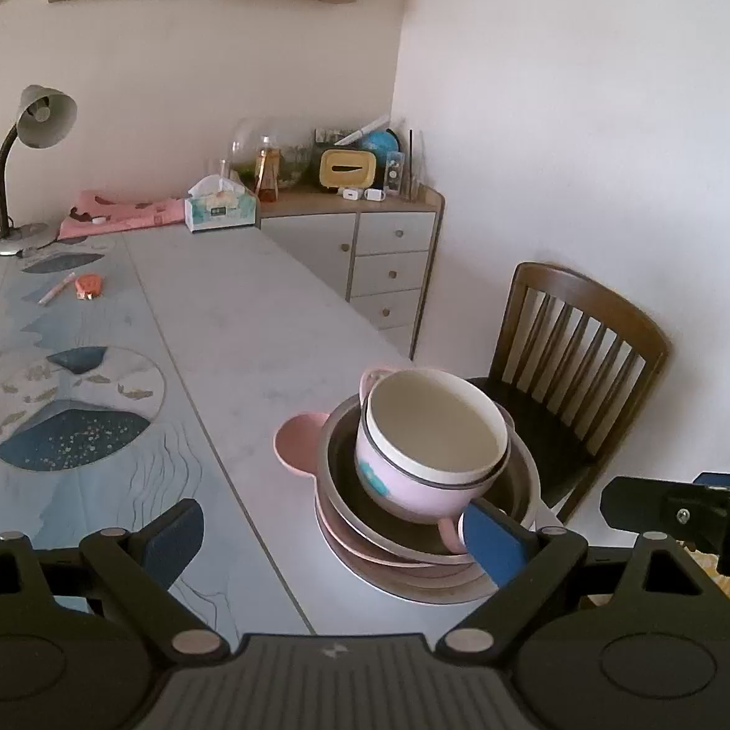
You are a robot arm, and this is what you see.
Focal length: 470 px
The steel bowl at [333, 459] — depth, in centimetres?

36.6 centimetres.

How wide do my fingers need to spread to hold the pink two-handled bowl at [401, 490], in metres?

0.117 metres.

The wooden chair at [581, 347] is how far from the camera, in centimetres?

105.8 centimetres.

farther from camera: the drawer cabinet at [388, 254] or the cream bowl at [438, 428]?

The drawer cabinet.

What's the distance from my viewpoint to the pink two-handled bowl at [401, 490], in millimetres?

334 millimetres.

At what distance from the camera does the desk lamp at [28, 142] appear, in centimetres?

72.8 centimetres.

